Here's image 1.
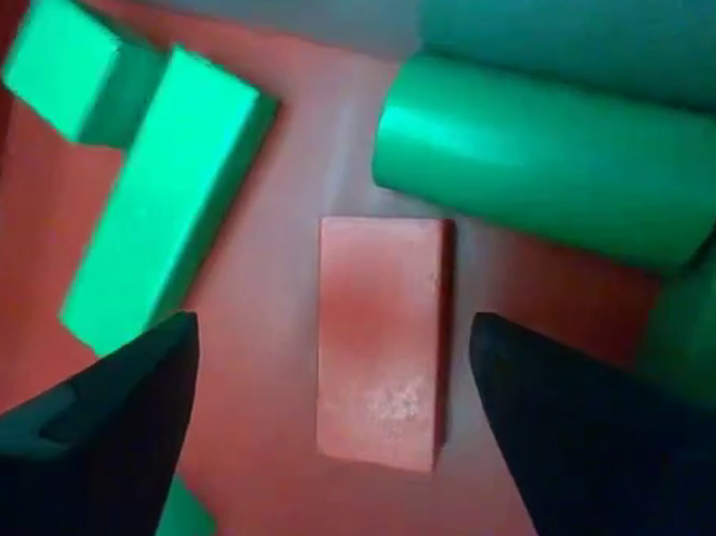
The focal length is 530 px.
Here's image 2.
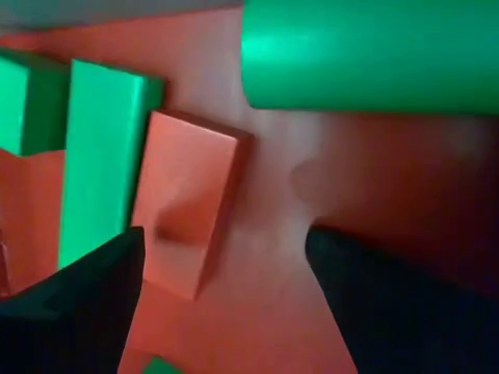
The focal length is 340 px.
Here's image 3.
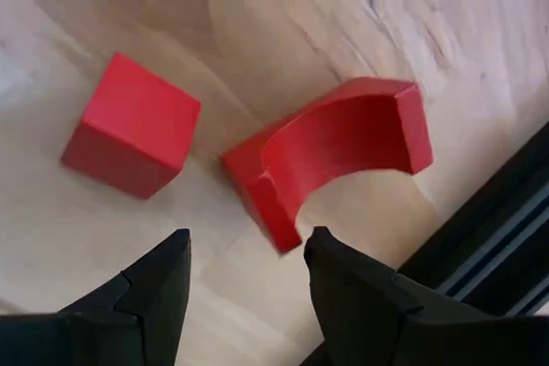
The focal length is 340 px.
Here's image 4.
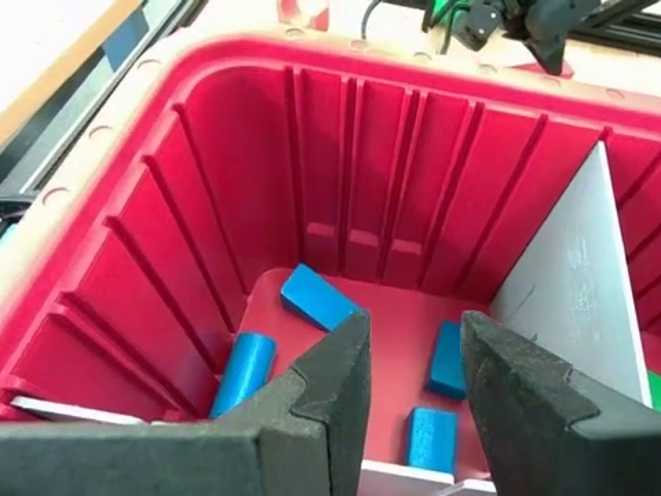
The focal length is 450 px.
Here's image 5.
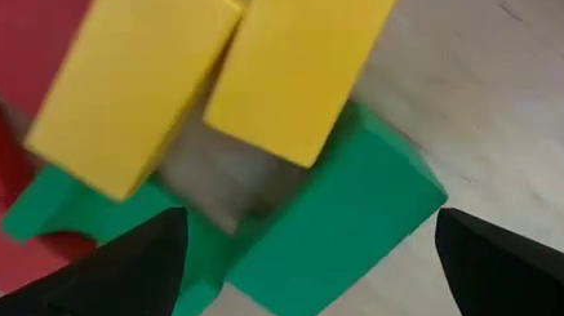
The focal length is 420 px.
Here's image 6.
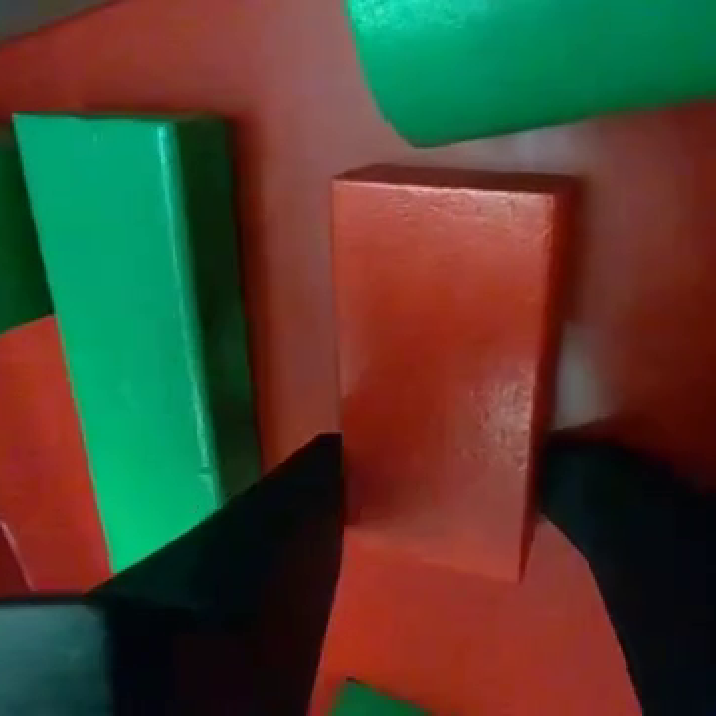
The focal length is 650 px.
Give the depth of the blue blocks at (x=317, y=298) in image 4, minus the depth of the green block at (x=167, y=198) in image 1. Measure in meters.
0.209 m
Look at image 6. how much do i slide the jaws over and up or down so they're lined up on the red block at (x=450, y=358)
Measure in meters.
left by 0.006 m, then up by 0.024 m
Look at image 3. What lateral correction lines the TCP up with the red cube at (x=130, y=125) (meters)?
left by 0.037 m
